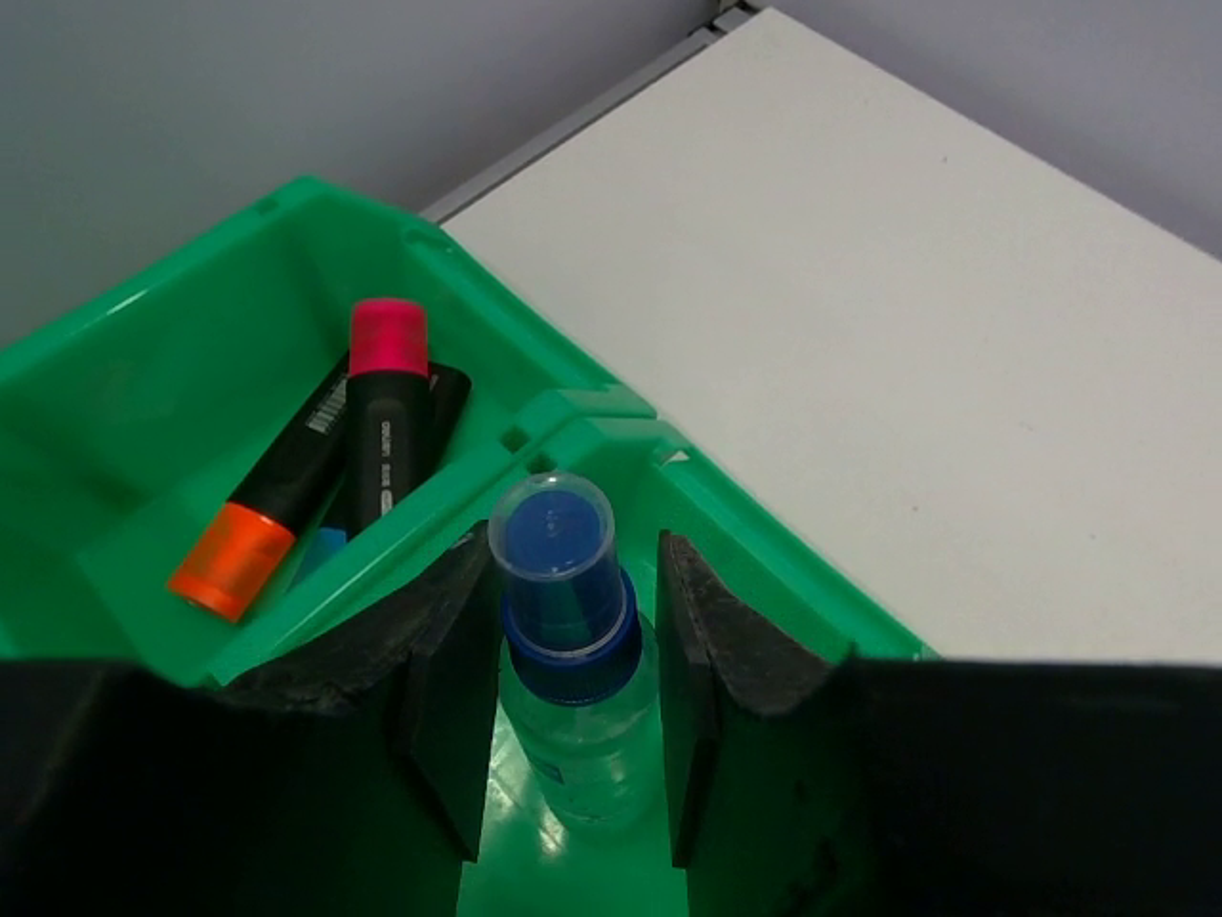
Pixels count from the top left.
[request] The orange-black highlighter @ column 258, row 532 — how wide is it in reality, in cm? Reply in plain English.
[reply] The breadth of the orange-black highlighter @ column 258, row 532 is about 2.6 centimeters.
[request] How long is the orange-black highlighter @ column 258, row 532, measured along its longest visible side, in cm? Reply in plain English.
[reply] Measured end to end, the orange-black highlighter @ column 258, row 532 is approximately 8.0 centimeters.
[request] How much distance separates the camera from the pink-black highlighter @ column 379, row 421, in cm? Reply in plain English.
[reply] The z-distance from the camera to the pink-black highlighter @ column 379, row 421 is 24.4 centimeters.
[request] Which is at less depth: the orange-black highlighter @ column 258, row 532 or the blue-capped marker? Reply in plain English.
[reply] Out of the orange-black highlighter @ column 258, row 532 and the blue-capped marker, closest to the camera is the blue-capped marker.
